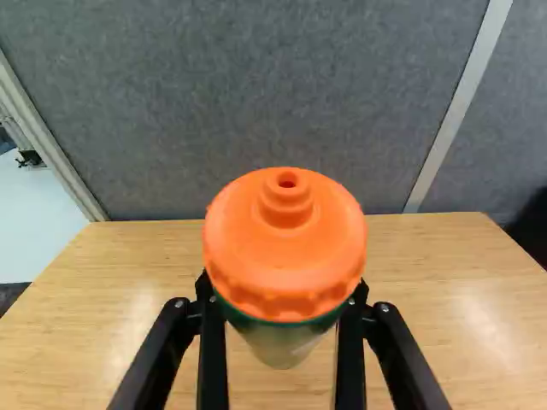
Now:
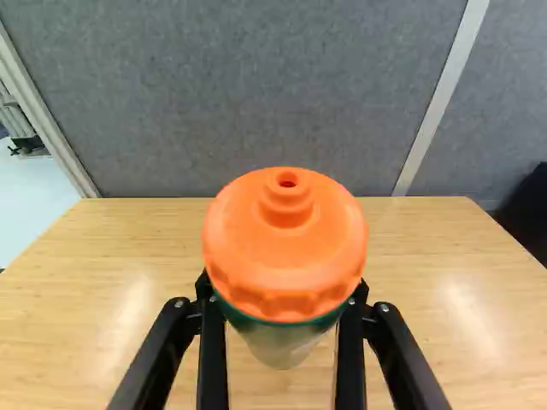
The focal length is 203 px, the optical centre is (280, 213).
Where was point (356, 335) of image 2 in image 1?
on the gripper
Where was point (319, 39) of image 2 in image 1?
[328, 63]
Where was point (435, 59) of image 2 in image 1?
[449, 77]
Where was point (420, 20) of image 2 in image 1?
[434, 40]
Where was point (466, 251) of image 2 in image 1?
[484, 275]
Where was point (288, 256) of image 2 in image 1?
moved
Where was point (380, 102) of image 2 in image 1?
[391, 121]
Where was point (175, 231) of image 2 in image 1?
[184, 258]
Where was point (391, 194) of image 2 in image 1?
[402, 211]
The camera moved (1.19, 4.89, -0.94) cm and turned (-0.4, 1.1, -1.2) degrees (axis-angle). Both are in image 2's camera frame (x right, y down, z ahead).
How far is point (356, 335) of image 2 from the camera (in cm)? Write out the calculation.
Match in image 1: it moves with the camera, so can't triangulate
Depth by eye: about 10.2 cm
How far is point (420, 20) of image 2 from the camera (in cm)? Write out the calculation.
Match in image 1: (434, 40)
Lens distortion: too large to triangulate
Depth by eye: about 34.3 cm
